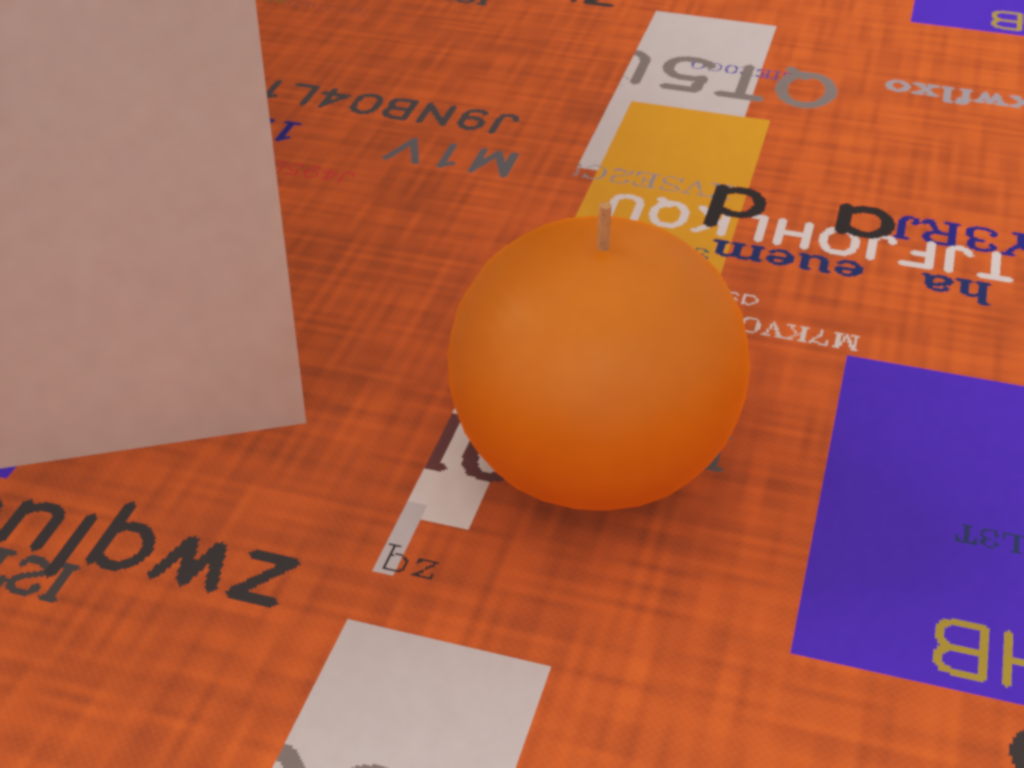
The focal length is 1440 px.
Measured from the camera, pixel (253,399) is 33.3 cm away.
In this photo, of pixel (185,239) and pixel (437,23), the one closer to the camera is pixel (185,239).
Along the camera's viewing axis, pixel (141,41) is 27.3 cm out.
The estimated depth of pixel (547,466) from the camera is 28.9 cm.
